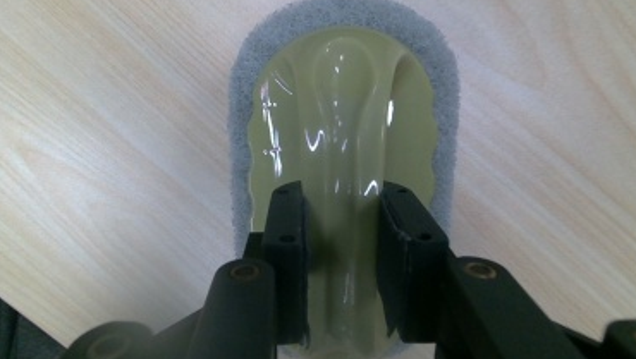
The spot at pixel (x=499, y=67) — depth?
0.151 metres.
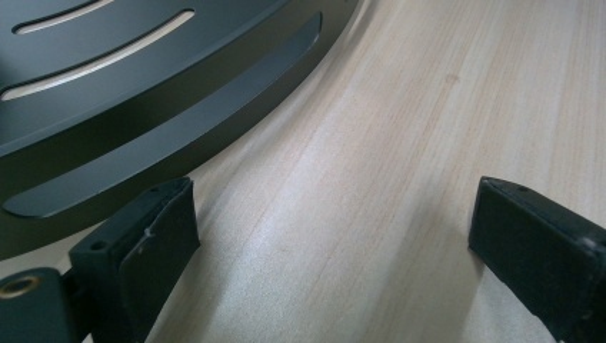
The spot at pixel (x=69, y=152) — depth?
0.074 metres.
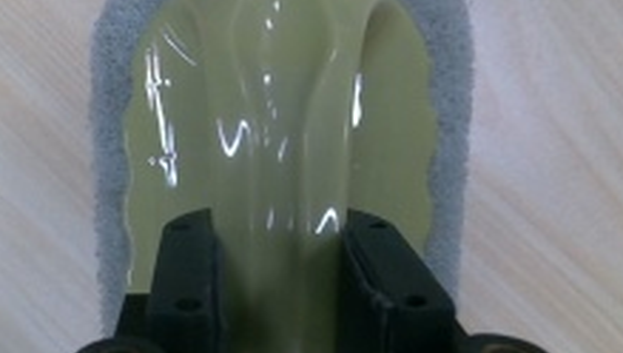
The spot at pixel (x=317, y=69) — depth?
0.101 metres.
